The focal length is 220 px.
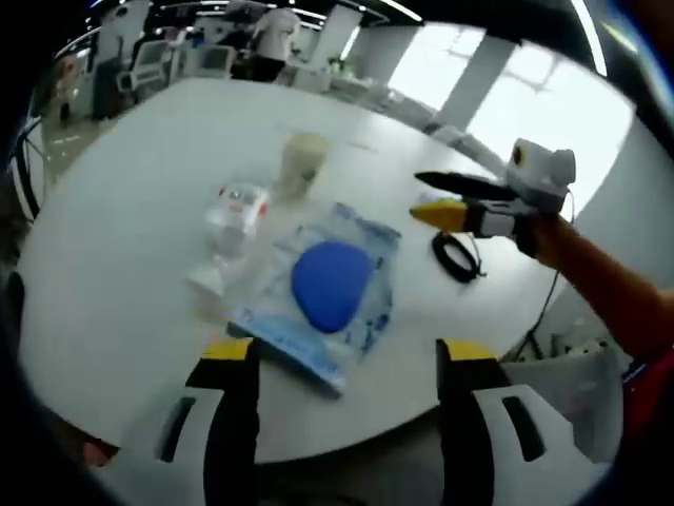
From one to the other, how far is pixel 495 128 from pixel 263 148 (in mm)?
2854

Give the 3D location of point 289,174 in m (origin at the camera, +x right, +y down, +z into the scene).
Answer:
(-0.074, -0.094, 0.274)

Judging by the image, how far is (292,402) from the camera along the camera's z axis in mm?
139

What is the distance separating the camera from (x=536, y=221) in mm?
165

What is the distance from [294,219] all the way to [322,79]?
3.111 m

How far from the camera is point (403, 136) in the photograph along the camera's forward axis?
0.884m

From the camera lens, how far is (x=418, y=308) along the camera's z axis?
0.256 metres

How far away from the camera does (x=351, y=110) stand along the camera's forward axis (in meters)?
0.867

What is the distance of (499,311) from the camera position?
1.063 feet

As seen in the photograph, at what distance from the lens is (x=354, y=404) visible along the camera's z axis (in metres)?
0.155

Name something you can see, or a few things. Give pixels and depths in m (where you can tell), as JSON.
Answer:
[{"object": "white table", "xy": [116, 264]}, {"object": "upright paper cup", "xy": [303, 163], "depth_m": 0.260}, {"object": "black cable coil", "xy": [458, 256]}]

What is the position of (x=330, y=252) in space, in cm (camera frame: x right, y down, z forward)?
(-1.6, 0.6, 23.5)

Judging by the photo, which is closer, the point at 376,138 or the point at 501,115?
the point at 376,138

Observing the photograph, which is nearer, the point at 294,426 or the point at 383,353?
the point at 294,426

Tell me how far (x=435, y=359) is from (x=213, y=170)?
1.269 feet

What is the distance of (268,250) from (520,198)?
281 mm

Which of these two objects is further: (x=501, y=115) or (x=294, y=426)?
(x=501, y=115)

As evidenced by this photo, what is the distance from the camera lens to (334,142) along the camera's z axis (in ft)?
1.636
